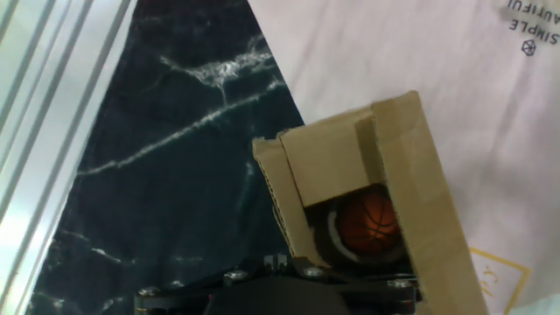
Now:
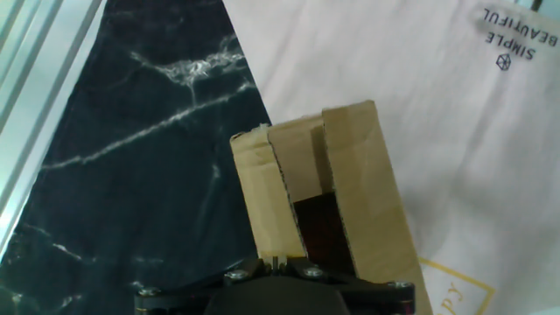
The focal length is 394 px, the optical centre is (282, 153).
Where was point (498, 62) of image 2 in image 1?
[523, 48]
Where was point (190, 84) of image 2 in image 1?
[220, 85]
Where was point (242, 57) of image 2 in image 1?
[270, 56]
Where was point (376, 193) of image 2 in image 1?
[425, 181]
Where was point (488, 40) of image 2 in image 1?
[512, 27]
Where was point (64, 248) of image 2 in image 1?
[103, 252]
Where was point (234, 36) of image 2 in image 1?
[261, 36]
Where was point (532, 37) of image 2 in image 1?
[555, 22]
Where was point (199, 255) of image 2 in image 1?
[237, 253]
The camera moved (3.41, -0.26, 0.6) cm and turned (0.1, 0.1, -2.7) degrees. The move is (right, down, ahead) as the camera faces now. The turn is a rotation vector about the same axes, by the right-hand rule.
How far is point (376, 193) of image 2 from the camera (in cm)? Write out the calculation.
Same point in image 1: (425, 181)
Lens distortion: small
Without the rotation = (425, 181) rotated by (-0.1, -0.1, 2.7) degrees = (423, 188)
Shift in x = 423 - 376 = 47 px
Pixels from centre = 423 - 282 = 141 px
Depth = (focal length * move right - pixels from centre * move ahead) / shift = (394 * 3.41 - 141 * 0.6) / 47 = (1343.54 - 84.6) / 47 = 1258.94 / 47 = 26.8 cm
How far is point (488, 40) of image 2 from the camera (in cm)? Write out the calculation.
Same point in image 1: (512, 27)
Lens distortion: small
Without the rotation = (512, 27) rotated by (-0.1, -0.1, 2.7) degrees = (517, 39)
Shift in x = 517 - 488 = 29 px
Pixels from centre = 517 - 282 = 235 px
Depth = (focal length * move right - pixels from centre * move ahead) / shift = (394 * 3.41 - 235 * 0.6) / 29 = (1343.54 - 141) / 29 = 1202.54 / 29 = 41.5 cm
